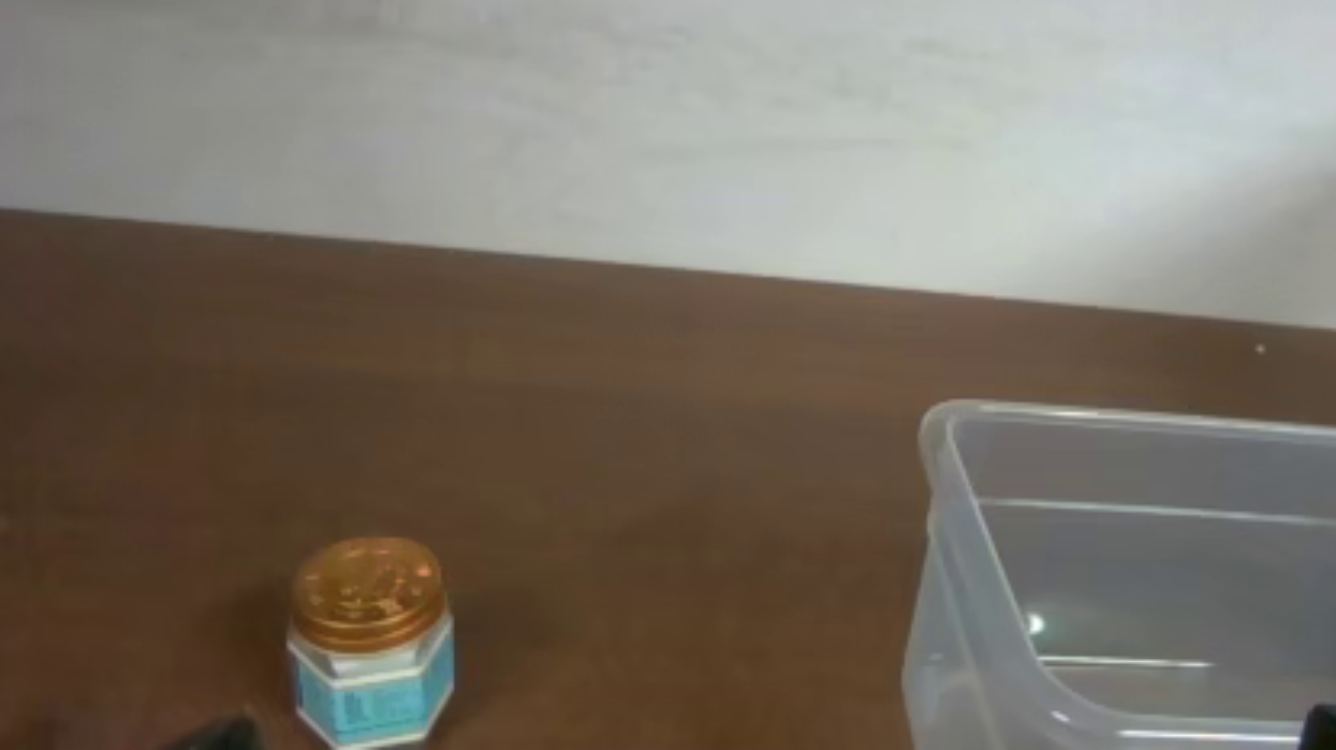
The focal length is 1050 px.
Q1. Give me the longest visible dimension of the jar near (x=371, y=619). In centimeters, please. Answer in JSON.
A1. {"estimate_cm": 5.9}

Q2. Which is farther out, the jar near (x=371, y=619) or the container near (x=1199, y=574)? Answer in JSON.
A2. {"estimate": "container"}

